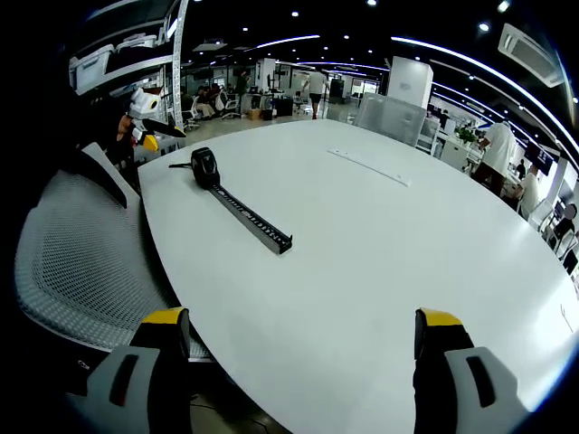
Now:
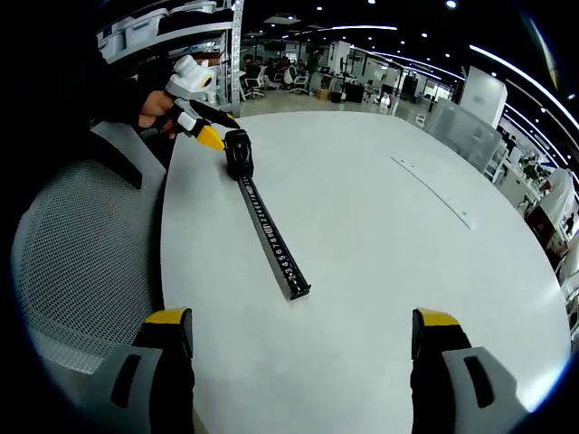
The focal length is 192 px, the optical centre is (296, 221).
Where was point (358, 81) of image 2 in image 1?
[286, 95]
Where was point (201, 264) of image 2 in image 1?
[199, 252]
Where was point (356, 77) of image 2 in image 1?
[284, 91]
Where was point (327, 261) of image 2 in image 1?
[299, 225]
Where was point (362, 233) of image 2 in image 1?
[318, 203]
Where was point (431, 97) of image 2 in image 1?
[359, 94]
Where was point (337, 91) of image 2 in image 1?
[268, 108]
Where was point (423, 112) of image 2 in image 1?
[353, 110]
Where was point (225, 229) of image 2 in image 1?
[211, 223]
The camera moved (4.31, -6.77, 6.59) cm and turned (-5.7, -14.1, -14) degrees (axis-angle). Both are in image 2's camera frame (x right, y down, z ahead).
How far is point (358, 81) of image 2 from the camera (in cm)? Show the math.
Match in image 1: (286, 95)
Lens distortion: too large to triangulate
Depth: about 386.7 cm
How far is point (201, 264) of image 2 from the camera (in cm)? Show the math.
Match in image 1: (199, 252)
Lens distortion: too large to triangulate
Depth: about 22.9 cm
